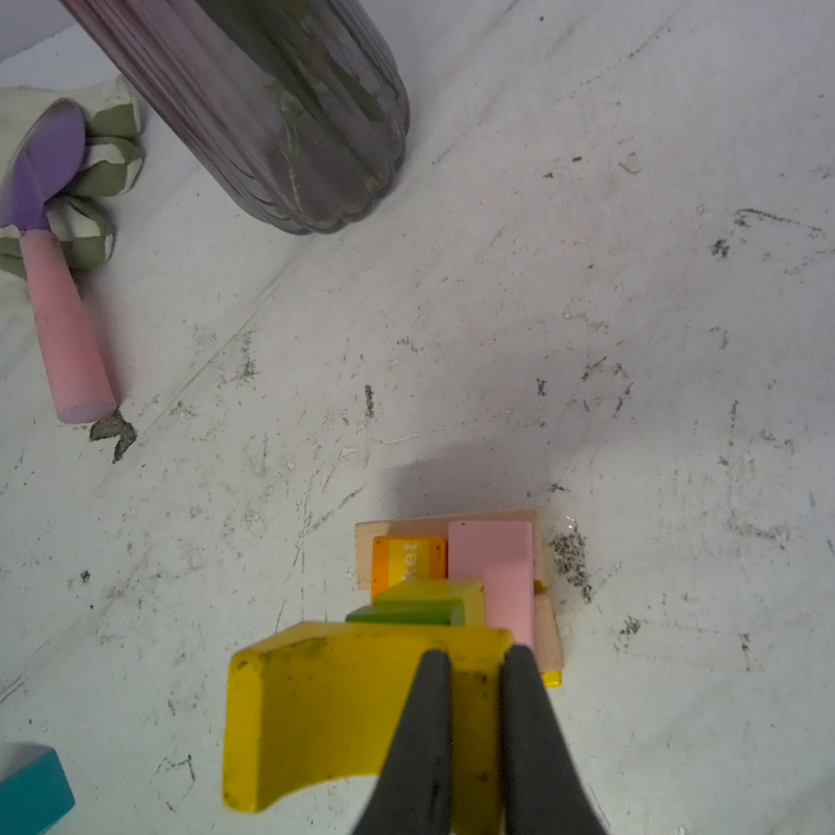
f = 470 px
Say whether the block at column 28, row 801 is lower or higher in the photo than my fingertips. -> lower
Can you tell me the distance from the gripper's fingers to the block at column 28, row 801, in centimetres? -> 28.6
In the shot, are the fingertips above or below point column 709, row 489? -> below
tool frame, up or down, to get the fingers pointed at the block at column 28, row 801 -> down
